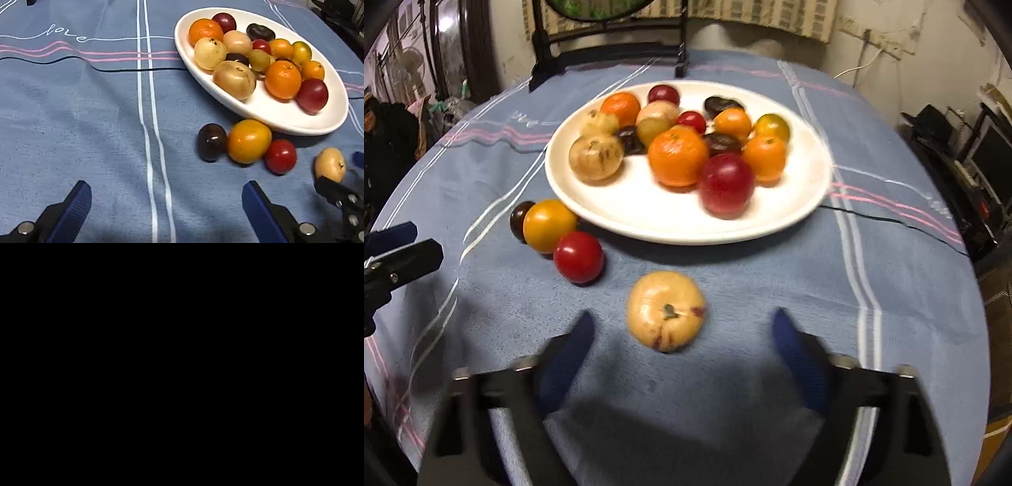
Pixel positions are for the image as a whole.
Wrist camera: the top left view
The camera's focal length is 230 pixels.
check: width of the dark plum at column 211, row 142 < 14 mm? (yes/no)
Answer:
No.
